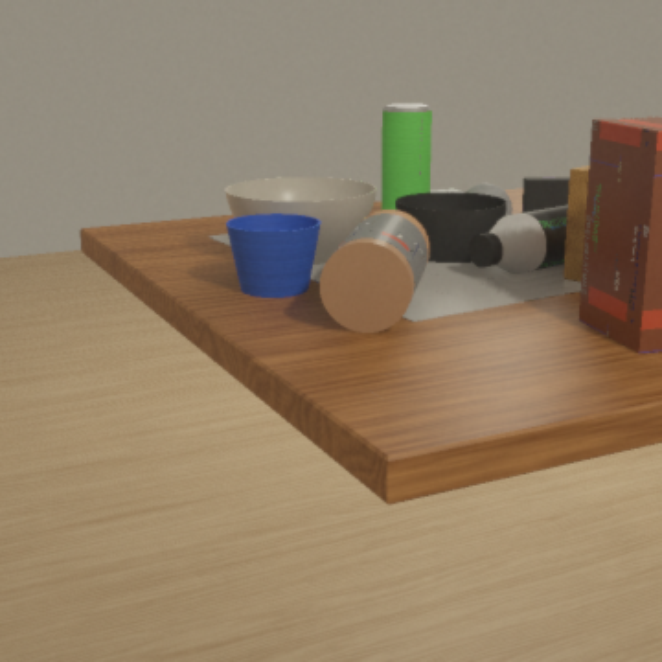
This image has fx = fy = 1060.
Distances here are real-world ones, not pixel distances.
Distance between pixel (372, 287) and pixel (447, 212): 23 centimeters
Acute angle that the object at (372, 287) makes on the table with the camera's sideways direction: 79 degrees
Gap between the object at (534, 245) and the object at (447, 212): 2 centimeters
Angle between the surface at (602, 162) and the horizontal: 90 degrees
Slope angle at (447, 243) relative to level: 76 degrees
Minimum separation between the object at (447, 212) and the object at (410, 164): 5 centimeters
